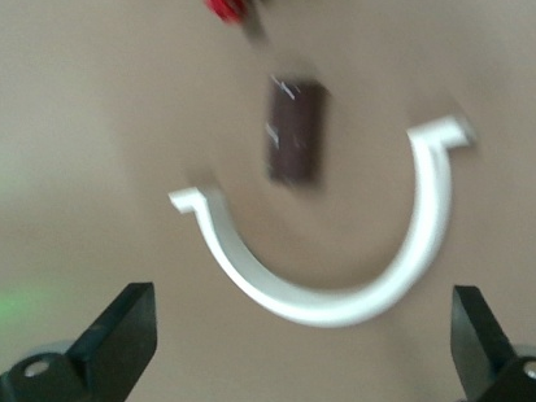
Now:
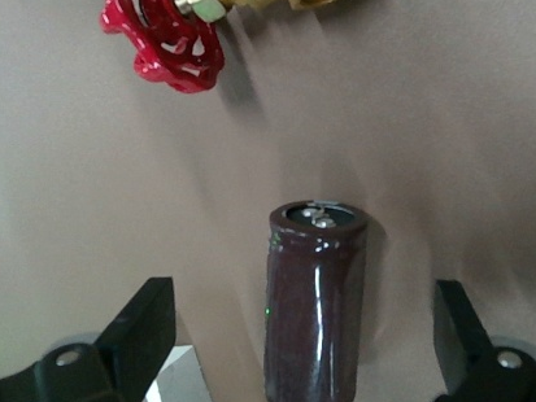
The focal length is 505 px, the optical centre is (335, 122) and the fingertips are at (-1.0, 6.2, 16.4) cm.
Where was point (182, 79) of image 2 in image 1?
[229, 11]
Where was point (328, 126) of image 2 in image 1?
[302, 43]
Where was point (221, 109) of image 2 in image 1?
[245, 41]
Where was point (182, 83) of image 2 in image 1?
[229, 14]
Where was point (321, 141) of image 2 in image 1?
[298, 51]
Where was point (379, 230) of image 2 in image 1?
[327, 91]
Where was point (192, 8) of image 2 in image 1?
out of view
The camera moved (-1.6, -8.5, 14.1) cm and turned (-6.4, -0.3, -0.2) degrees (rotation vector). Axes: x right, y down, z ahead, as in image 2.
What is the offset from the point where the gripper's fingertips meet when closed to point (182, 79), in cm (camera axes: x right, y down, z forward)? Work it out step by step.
Same point in image 1: (229, 11)
Lens distortion: small
Corrected for the turn = (229, 11) rotated by (6.4, 0.3, 0.2) degrees = (229, -50)
Parallax in y = -50 - 79 = -129 px
Pixels from centre = -50 - 122 = -172 px
Depth = (focal length · move down - pixels from centre · move ahead) / parallax = (505 · (-8.5) - (-172) · 14.1) / (-129) = (-4292.5 - (-2425.2)) / (-129) = -1867.3 / (-129) = 14.5 cm
Right of the camera = (x - centre x) · depth / focal length = (182 - 335) · 14.5 / 505 = -4.4 cm
Down from the camera = (y - centre y) · depth / focal length = (79 - 122) · 14.5 / 505 = -1.2 cm
Offset = (right, down, depth) - fingertips = (-4.4, -1.2, 14.5) - (-1.0, 6.2, 16.4) = (-3.4, -7.4, -1.9) cm
Is that point where the fingertips would close? no
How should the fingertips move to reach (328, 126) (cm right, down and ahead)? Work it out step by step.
Same point in image 1: (302, 43)
Lens distortion: small
Corrected for the turn = (302, 43) rotated by (6.4, 0.3, 0.2) degrees = (304, -16)
Parallax in y = -16 - 126 = -142 px
Pixels from centre = -16 - 122 = -138 px
Depth = (focal length · move down - pixels from centre · move ahead) / parallax = (505 · (-8.5) - (-138) · 14.1) / (-142) = (-4292.5 - (-1945.8)) / (-142) = -2346.7 / (-142) = 16.5 cm
Right of the camera = (x - centre x) · depth / focal length = (328 - 335) · 16.5 / 505 = -0.2 cm
Down from the camera = (y - centre y) · depth / focal length = (126 - 122) · 16.5 / 505 = 0.1 cm
Offset = (right, down, depth) - fingertips = (-0.2, 0.1, 16.5) - (-1.0, 6.2, 16.4) = (0.8, -6.1, 0.1) cm
Is that point where the fingertips would close? no
